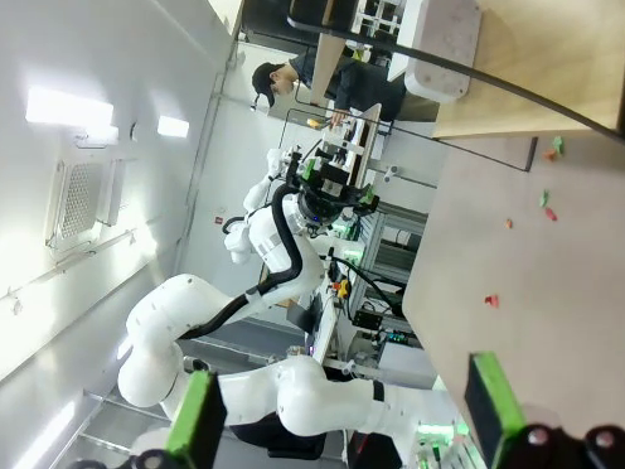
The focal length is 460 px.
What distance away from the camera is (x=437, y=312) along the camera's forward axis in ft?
2.712

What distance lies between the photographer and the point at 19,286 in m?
2.257

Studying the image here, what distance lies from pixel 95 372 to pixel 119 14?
10.056 feet

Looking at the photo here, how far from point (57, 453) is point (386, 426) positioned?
3280 mm

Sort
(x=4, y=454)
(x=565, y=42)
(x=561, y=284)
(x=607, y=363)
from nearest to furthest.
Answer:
(x=565, y=42) → (x=607, y=363) → (x=561, y=284) → (x=4, y=454)

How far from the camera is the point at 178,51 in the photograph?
3952 millimetres

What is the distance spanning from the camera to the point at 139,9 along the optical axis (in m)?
2.879

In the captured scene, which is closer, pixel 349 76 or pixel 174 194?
pixel 349 76

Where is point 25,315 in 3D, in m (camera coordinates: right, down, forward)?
(-1.725, 0.490, 2.369)

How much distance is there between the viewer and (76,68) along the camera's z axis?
233.2 centimetres

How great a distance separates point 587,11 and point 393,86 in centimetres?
210.7

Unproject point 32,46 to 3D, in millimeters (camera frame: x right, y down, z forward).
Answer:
(-1367, -945, 1838)

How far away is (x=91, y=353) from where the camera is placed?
3.587m

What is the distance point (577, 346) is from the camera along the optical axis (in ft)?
1.355

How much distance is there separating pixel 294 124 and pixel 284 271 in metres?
5.047

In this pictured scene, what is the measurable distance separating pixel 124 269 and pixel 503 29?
4.113m

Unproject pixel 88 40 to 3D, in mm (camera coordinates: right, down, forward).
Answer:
(-1326, -1176, 2367)

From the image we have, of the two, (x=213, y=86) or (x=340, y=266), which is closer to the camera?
(x=340, y=266)

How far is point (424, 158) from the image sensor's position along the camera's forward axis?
3203mm

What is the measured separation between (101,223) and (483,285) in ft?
10.627

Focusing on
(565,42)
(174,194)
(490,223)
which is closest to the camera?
(565,42)

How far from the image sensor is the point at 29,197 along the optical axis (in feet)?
7.211
